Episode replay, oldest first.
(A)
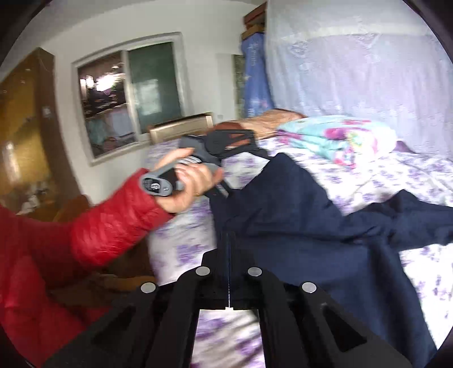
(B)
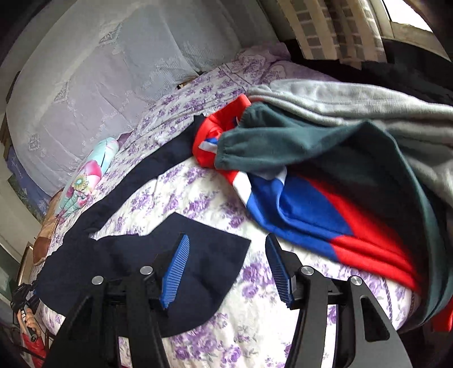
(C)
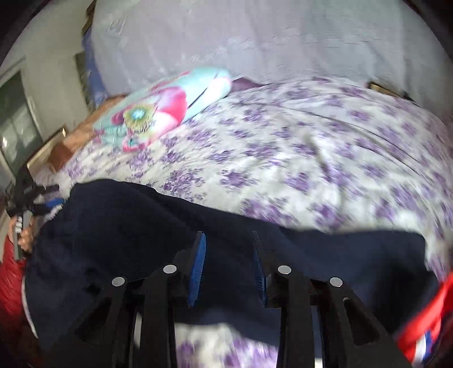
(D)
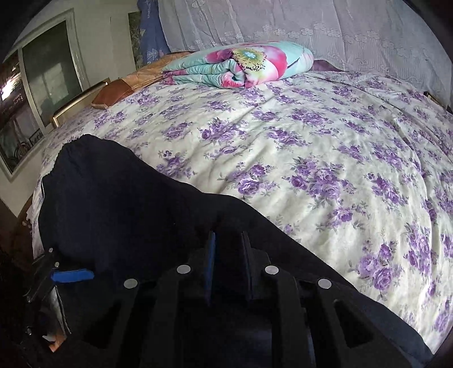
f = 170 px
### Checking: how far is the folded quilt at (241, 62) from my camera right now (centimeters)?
31.9 cm, roughly.

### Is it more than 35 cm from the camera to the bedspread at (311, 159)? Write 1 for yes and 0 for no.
0

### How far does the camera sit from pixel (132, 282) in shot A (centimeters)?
Looks like 35.4 cm.

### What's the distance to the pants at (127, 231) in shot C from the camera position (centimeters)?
Somewhere near 19.2 cm.

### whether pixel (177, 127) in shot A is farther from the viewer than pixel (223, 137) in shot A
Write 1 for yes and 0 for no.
1

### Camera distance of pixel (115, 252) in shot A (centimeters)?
It's roughly 24.3 cm from the lens.

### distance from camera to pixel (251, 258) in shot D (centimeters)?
Pixel (251, 258) in shot D sits about 8.4 cm away.

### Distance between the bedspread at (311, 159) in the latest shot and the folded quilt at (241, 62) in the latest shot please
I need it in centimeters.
Looks like 29.5 cm.

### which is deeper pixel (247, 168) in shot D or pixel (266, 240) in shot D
Pixel (247, 168) in shot D is the farther one.

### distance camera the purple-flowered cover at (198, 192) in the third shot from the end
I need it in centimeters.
About 28.6 cm.

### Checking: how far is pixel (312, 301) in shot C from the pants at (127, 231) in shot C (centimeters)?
approx 21.0 cm

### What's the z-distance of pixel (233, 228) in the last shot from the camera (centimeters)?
It's 12.2 cm away.

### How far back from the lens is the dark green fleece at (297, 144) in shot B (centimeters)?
About 18.6 cm from the camera.

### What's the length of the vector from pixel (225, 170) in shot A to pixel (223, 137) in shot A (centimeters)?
Approximately 25.6 cm.

